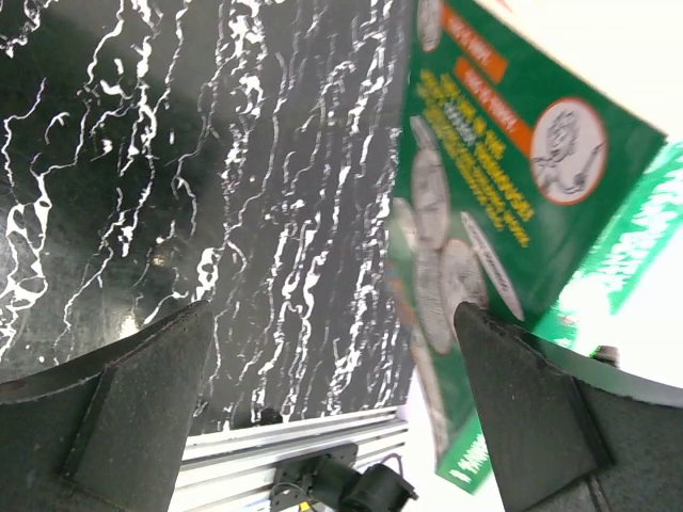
Euclidean distance pixel column 501, row 341 to pixel column 238, row 173 (millimetres): 389
Distance (pixel column 559, row 414, pixel column 317, row 49) (millimetres): 532
pixel column 238, row 173 depth (millimetres): 450
camera depth of pixel column 559, row 414 (millimetres): 84
pixel column 210, row 437 vs pixel column 630, row 406 depth delta (millimetres): 406
estimated depth of pixel column 317, row 49 (millimetres): 520
pixel column 501, row 341 z distance from camera (millimetres): 114
pixel column 210, row 437 distance from pixel column 630, row 406 (millimetres): 486
